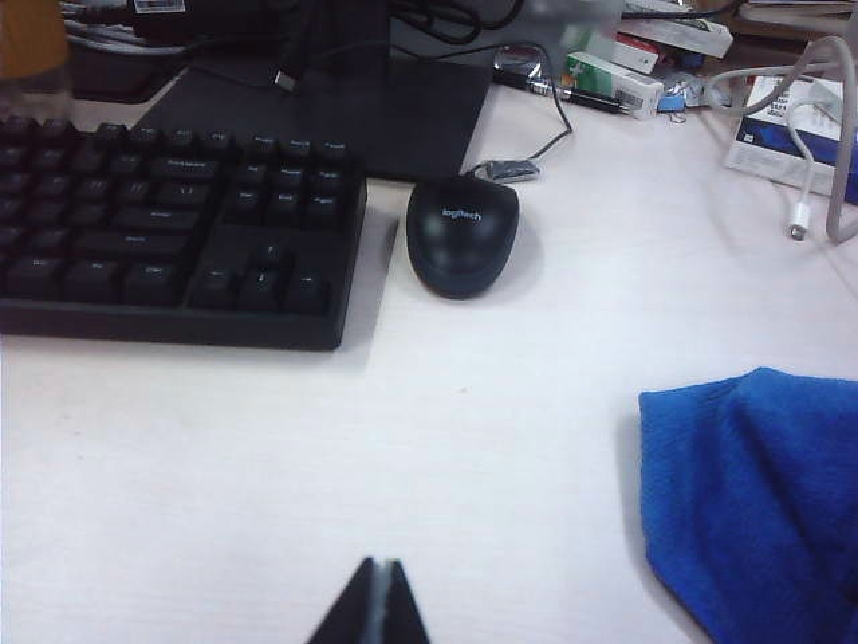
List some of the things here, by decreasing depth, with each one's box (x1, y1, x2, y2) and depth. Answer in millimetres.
1. black pen: [493, 70, 627, 114]; 545 mm
2. white cable: [64, 19, 147, 46]; 528 mm
3. white cable: [68, 34, 186, 58]; 522 mm
4. black cable: [185, 34, 292, 52]; 514 mm
5. green and white box: [567, 51, 664, 119]; 513 mm
6. black monitor stand: [142, 0, 491, 181]; 458 mm
7. blue and white box: [725, 76, 858, 204]; 443 mm
8. white cable: [704, 36, 858, 243]; 425 mm
9. white cable: [784, 98, 820, 241]; 393 mm
10. black computer mouse: [406, 176, 519, 299]; 309 mm
11. black keyboard: [0, 117, 366, 350]; 282 mm
12. blue cloth: [639, 369, 858, 644]; 211 mm

